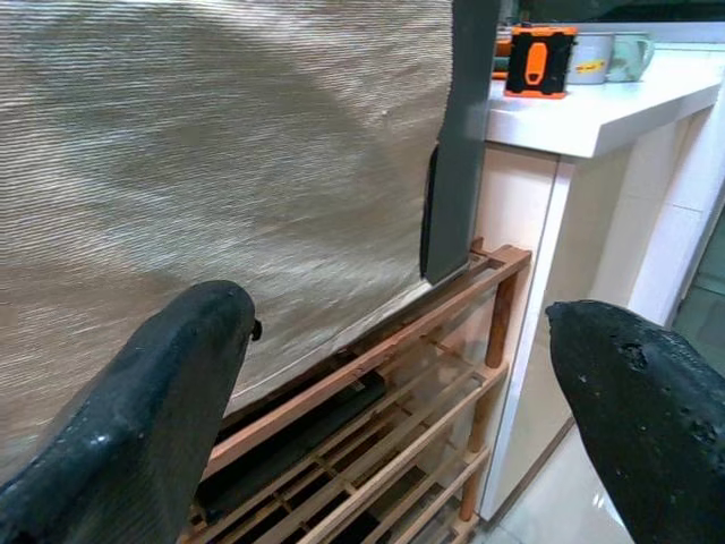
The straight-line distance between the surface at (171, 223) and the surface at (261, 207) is 2.1 inches.
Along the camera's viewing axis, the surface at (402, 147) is 13.3 inches out.
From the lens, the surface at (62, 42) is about 7.2 inches away.
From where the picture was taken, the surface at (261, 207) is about 10.6 inches away.
